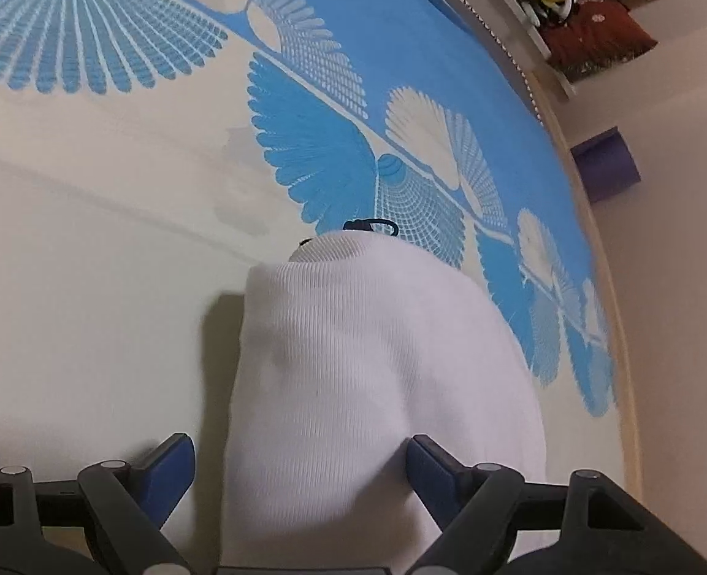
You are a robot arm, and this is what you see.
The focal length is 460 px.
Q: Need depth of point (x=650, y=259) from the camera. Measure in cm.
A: 122.8 cm.
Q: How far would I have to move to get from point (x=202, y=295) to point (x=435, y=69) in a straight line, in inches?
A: 21.9 in.
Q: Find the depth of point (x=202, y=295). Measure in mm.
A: 200 mm.
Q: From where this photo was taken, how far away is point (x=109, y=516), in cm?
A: 6.7 cm.
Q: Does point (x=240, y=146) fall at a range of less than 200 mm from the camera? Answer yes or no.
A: No.
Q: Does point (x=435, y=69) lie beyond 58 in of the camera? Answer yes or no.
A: No.
